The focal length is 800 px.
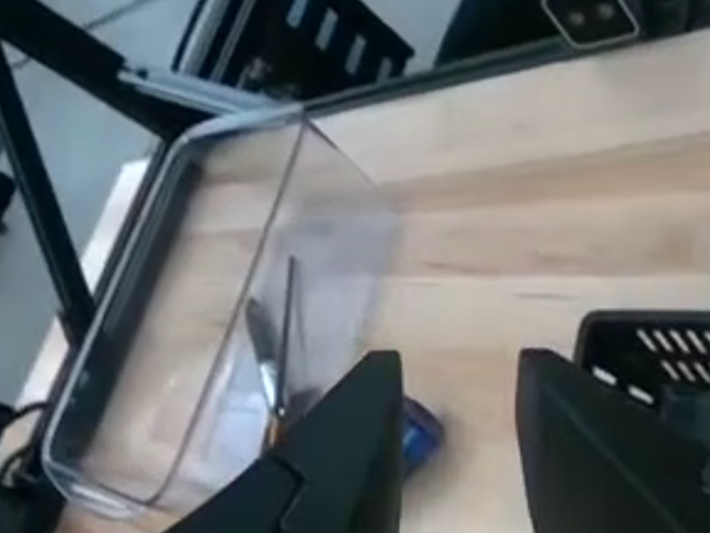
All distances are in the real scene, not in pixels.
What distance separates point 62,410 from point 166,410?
0.294ft

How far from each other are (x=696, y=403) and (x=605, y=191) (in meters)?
0.126

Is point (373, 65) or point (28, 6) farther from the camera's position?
point (373, 65)

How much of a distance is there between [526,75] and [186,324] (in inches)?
13.05

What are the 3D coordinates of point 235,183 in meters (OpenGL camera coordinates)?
(-0.102, 0.071, -0.691)

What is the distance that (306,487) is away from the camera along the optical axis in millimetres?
68

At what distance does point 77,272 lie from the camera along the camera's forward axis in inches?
26.76

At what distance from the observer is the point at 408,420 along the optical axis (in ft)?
1.303

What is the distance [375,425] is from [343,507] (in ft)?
0.057

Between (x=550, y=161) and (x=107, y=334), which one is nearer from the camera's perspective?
(x=550, y=161)

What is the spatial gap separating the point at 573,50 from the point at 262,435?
295 mm

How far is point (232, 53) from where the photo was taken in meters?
0.774

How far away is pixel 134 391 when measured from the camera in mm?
662

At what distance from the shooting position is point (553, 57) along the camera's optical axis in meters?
0.477

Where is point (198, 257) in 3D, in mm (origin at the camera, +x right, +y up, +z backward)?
(-131, 8, -680)

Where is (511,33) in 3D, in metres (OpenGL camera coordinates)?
(0.107, 0.159, -0.535)

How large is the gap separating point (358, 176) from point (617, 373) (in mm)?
220

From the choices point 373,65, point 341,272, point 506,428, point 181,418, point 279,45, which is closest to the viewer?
point 506,428

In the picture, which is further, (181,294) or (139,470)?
(181,294)

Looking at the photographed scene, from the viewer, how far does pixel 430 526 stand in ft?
1.310

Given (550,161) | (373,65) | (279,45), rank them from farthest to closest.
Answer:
(373,65), (279,45), (550,161)

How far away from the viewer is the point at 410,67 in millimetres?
904

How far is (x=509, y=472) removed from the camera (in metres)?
0.381
